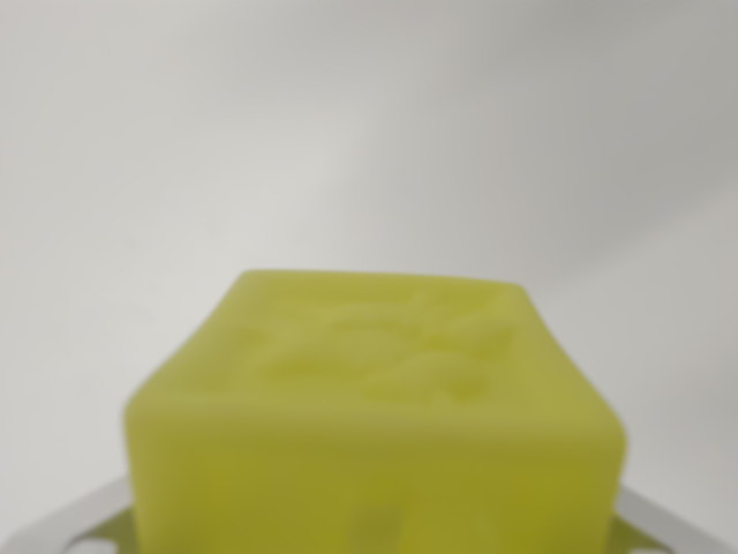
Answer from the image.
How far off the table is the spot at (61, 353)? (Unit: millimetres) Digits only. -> 0
